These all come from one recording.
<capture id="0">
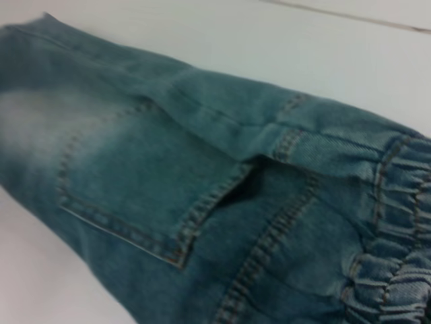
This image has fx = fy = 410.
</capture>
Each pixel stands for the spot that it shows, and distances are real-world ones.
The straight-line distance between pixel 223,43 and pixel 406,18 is 16.2cm.
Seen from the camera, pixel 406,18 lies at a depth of 34.1cm.
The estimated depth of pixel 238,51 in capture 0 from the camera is 38.4cm.
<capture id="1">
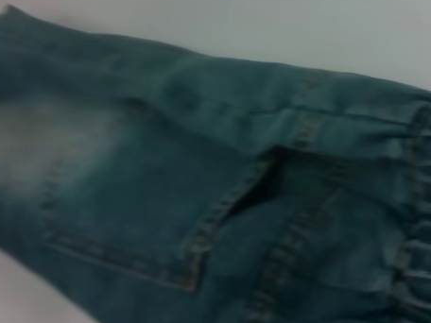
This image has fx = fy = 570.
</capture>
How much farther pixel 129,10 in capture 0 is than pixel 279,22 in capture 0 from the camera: 10.1cm.
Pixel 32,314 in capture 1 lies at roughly 38.6cm from the camera.
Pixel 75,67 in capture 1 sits 42.7cm from the camera.
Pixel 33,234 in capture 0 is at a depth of 34.2cm.
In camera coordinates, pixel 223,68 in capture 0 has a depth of 37.8cm.
